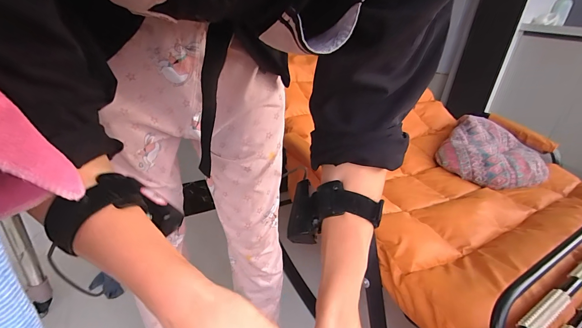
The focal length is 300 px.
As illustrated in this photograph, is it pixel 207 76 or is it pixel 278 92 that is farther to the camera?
pixel 278 92

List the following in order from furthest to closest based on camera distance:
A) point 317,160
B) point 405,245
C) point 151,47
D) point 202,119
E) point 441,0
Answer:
point 405,245 → point 202,119 → point 151,47 → point 317,160 → point 441,0

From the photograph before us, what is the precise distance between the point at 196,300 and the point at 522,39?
2.306 m

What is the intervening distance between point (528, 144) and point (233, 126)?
1.106 metres

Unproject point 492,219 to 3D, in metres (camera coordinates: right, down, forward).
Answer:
(0.529, 0.145, 0.785)

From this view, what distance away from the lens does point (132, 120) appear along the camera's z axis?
44.6 cm

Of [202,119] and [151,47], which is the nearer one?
[151,47]

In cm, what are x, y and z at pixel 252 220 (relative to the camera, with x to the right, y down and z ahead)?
(-7.0, 10.3, 54.7)

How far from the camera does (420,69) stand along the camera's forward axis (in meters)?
0.280

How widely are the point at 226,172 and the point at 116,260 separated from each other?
1.042 ft

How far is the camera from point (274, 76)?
1.700 ft

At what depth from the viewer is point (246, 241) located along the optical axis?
55.6cm

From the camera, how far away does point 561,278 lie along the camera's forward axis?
1.842 ft

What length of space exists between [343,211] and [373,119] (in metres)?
0.094

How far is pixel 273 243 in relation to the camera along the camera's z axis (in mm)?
596

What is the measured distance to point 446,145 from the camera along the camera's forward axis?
1.028 metres

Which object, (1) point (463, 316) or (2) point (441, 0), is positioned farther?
(1) point (463, 316)

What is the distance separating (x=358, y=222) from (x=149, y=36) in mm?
351

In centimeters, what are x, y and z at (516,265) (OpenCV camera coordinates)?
(44.7, 20.1, 59.4)

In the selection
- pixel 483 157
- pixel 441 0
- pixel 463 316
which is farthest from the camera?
pixel 483 157

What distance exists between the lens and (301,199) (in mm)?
344

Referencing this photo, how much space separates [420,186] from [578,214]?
37.2cm

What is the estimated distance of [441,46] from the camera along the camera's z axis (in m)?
0.280
